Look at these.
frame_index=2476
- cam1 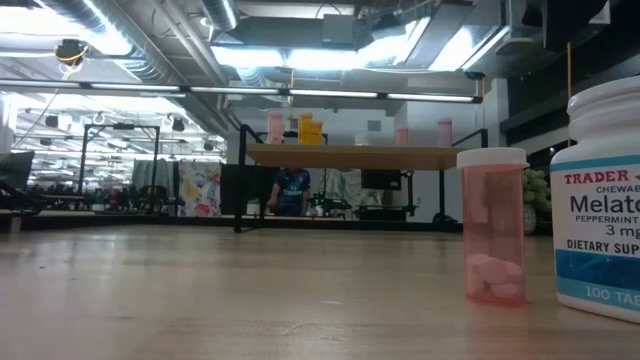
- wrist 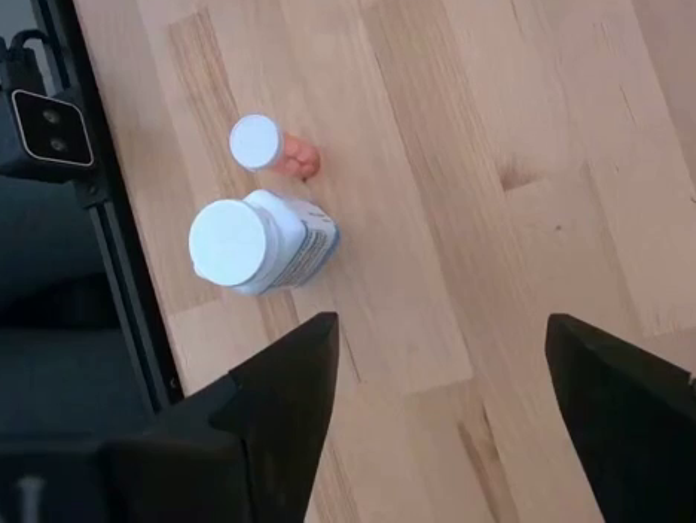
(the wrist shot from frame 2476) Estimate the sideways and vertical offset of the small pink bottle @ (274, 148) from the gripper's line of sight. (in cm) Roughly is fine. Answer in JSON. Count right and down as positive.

{"right_cm": -7, "down_cm": -2}

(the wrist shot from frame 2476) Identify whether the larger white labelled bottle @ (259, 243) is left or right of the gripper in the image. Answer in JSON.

{"value": "left"}

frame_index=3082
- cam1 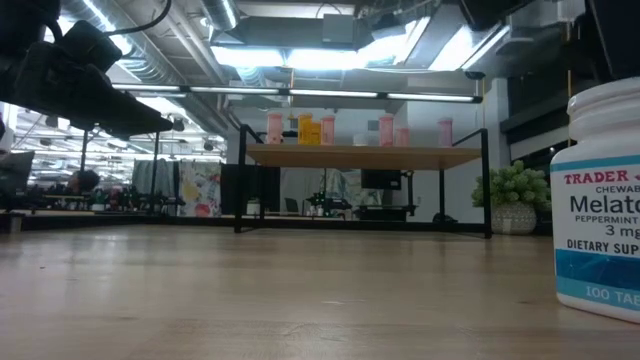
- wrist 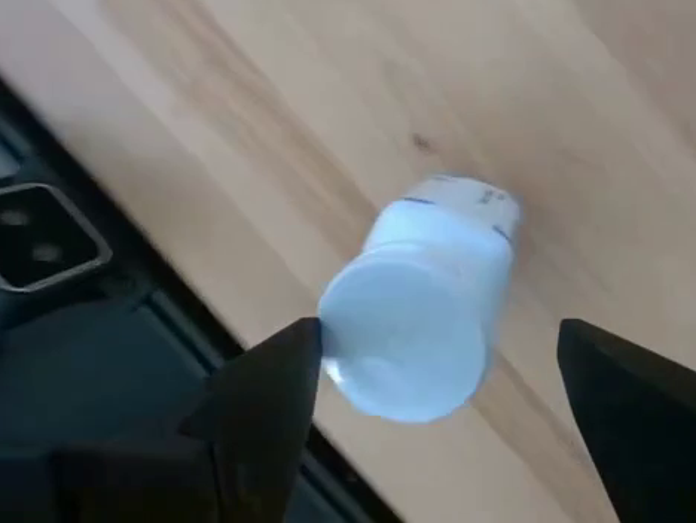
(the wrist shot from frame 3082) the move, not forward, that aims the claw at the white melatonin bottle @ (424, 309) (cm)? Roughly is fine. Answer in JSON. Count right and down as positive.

{"right_cm": -1, "down_cm": -1}

